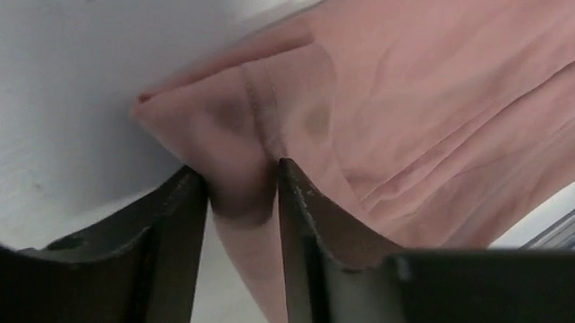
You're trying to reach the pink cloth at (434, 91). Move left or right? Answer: right
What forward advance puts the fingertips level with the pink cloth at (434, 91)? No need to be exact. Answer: 4 centimetres
